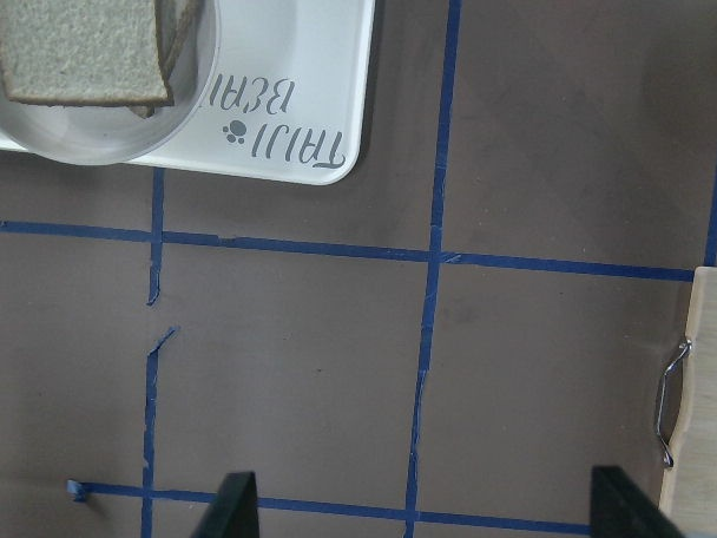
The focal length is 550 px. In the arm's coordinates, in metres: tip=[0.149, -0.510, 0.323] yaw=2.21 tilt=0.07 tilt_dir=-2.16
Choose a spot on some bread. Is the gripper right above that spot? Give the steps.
Bread: pixel (77, 52)
Where the gripper would land: (404, 332)
Error right in the image ≈ -0.214 m
Error up in the image ≈ 0.208 m
Image right, in the arm's axes = (cos(yaw), sin(yaw)) = (cos(2.21), sin(2.21)) = (-0.597, 0.803)
Image up, in the arm's axes = (-sin(yaw), cos(yaw)) = (-0.803, -0.597)
Move = error right · image right + error up · image up = -0.214 · (-0.597, 0.803) + 0.208 · (-0.803, -0.597) = (-0.039, -0.296) m
Goal = tip + move = (0.149, -0.510) + (-0.039, -0.296) = (0.110, -0.806) m
Length of the move = √((-0.039)² + (-0.296)²) = 0.299 m
Lined up (within 0.02 m)? 0.299 ≥ 0.02, so no
